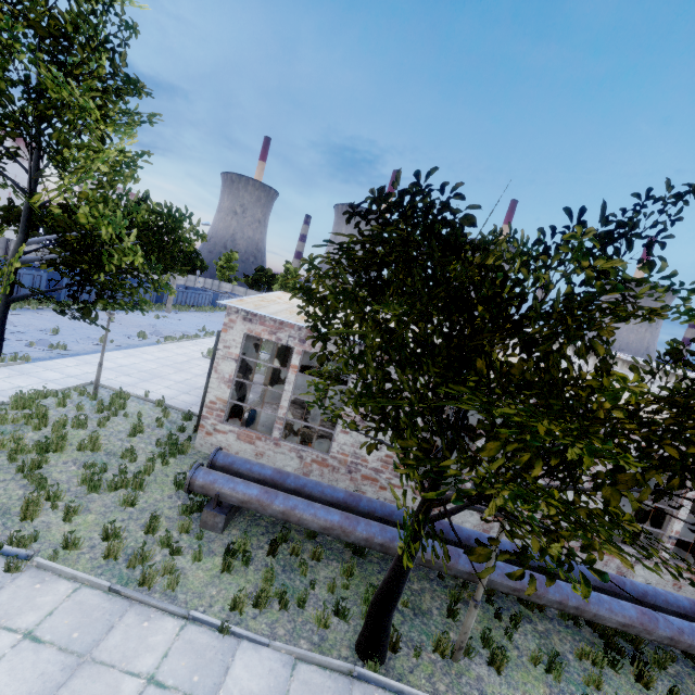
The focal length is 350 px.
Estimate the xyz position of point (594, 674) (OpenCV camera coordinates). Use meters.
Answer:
(5.00, 6.63, 7.04)

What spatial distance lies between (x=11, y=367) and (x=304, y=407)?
487 inches

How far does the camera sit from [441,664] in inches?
259

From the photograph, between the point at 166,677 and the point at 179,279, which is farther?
the point at 179,279

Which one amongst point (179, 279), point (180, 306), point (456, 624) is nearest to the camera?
point (456, 624)

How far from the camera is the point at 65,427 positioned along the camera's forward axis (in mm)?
10859

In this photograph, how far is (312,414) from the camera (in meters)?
18.0

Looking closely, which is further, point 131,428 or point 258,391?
point 258,391

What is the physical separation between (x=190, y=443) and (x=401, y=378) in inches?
407

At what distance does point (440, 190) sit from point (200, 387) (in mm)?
16342

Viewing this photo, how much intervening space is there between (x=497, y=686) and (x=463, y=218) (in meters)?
8.28

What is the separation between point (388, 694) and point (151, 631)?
4.06 meters

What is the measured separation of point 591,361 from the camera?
3144 cm

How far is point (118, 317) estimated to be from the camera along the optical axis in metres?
28.4

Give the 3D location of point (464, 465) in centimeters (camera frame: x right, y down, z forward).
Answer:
(128, 130, 382)

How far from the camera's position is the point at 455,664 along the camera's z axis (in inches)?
262

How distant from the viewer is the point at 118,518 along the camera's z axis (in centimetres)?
788

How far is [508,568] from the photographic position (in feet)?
25.8

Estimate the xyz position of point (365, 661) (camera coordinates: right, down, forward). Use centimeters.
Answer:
(31, 551, 609)

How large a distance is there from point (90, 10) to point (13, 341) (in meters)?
16.2

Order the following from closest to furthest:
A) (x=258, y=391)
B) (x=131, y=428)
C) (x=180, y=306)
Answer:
1. (x=131, y=428)
2. (x=258, y=391)
3. (x=180, y=306)

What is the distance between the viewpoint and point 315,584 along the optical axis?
7570 millimetres
